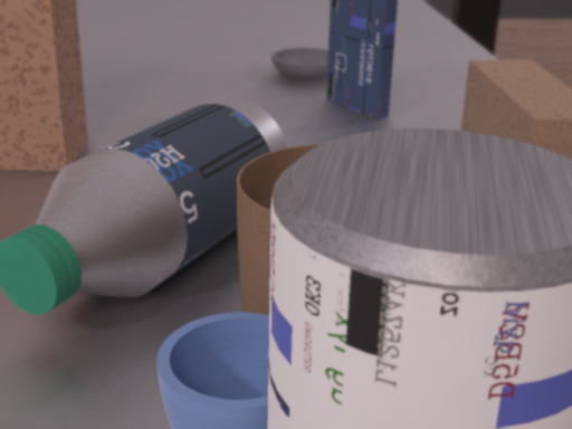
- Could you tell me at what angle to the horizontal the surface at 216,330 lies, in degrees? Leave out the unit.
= 87
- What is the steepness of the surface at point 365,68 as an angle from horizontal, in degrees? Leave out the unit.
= 90
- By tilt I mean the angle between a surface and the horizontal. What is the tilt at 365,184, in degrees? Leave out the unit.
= 0
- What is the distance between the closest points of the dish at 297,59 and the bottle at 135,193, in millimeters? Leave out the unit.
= 228
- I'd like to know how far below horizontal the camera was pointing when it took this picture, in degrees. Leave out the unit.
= 25
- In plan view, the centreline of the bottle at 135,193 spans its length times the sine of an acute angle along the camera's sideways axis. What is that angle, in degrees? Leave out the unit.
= 28
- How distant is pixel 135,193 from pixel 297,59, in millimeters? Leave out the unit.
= 388
